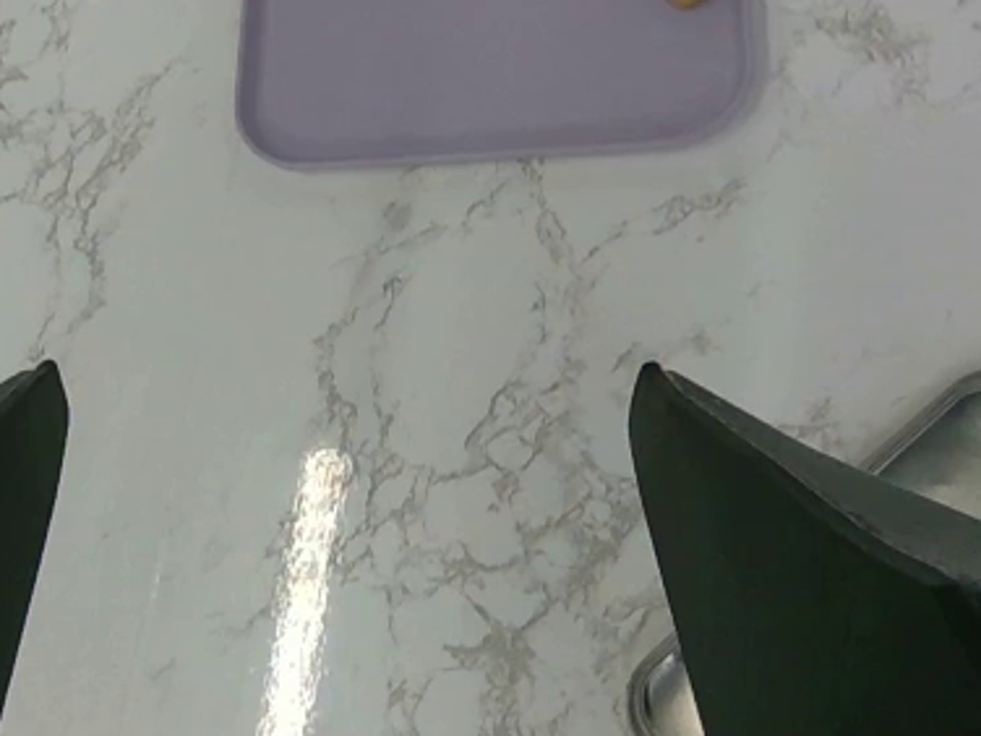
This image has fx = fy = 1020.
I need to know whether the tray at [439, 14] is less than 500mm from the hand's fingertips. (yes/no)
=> yes
